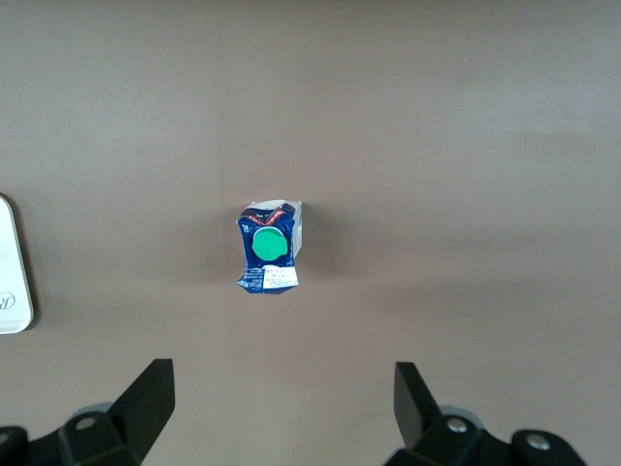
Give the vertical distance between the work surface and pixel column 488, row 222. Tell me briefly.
It's 0.000 m up.
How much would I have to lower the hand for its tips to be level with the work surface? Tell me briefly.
The drop is 0.404 m.
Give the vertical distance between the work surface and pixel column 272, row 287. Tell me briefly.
It's 0.190 m up.
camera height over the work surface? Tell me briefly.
It's 0.553 m up.
